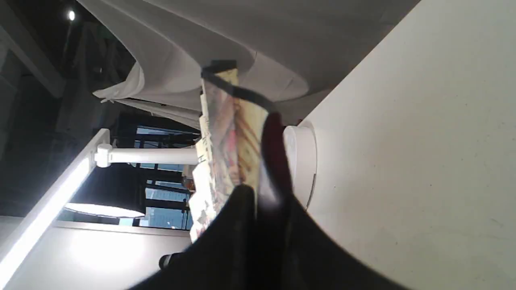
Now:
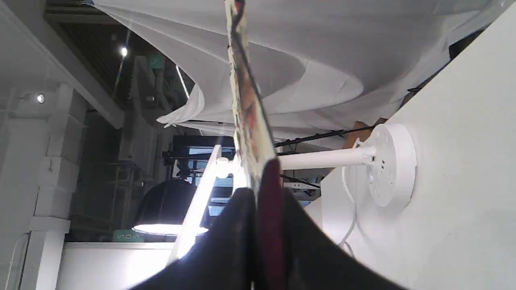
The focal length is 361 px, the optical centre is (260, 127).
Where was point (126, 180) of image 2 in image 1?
[62, 153]
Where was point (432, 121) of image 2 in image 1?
[333, 129]
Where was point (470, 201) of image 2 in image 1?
[349, 219]
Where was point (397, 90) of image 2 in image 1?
hidden
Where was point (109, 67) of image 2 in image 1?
[52, 31]
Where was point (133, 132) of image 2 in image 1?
[74, 104]
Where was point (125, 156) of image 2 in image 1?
[64, 128]
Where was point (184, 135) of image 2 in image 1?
[132, 113]
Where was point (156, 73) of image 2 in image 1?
[108, 43]
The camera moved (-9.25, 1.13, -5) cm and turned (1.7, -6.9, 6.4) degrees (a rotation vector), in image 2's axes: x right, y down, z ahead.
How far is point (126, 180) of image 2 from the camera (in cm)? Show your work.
Match in image 1: (62, 153)
Lens distortion: small
Corrected for the turn = (62, 153) rotated by (-1.7, 6.9, -6.4) degrees = (119, 181)
Disparity in x = 119 - 126 = -7 px, too small to triangulate
Estimated depth ~ 572.0 cm
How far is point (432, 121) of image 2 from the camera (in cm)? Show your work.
Match in image 1: (333, 129)
Lens distortion: small
Corrected for the turn = (333, 129) rotated by (-1.7, 6.9, -6.4) degrees = (380, 129)
Disparity in x = 380 - 432 = -52 px
Pixels from centre = 380 - 260 = 120 px
Depth = (focal length * move right - pixels from centre * move ahead) / disparity = (361 * (-9.25) - 120 * (-5)) / (-52) = (-3339.25 - (-600)) / (-52) = -2739.25 / (-52) = 52.7 cm
